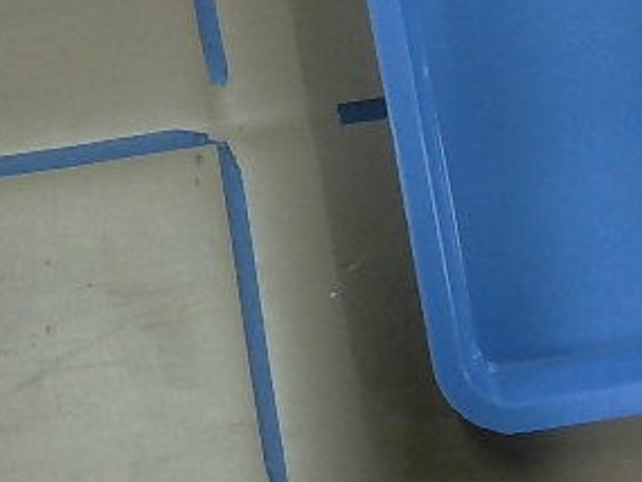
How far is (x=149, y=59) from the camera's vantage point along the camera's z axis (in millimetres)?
505

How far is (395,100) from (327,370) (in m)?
0.14

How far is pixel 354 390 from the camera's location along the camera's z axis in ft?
1.73

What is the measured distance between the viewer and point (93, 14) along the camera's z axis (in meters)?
0.50

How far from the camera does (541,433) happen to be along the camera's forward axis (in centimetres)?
53.1

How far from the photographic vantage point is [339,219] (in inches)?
20.31

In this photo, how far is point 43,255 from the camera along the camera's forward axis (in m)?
0.52

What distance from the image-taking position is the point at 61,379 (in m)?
0.53

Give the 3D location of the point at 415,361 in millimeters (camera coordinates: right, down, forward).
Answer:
(47, 59, 526)

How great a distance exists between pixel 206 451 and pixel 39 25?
0.23 meters

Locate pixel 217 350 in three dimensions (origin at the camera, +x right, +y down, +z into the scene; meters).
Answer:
(-0.052, 0.054, 0.524)

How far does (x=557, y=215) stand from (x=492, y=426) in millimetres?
107

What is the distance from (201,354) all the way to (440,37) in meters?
0.20

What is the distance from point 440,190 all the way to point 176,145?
5.14 inches

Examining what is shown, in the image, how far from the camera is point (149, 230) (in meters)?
0.52

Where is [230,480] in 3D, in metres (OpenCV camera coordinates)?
(-0.045, 0.119, 0.532)

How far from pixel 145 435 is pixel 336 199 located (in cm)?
15.2

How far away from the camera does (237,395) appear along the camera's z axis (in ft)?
1.73
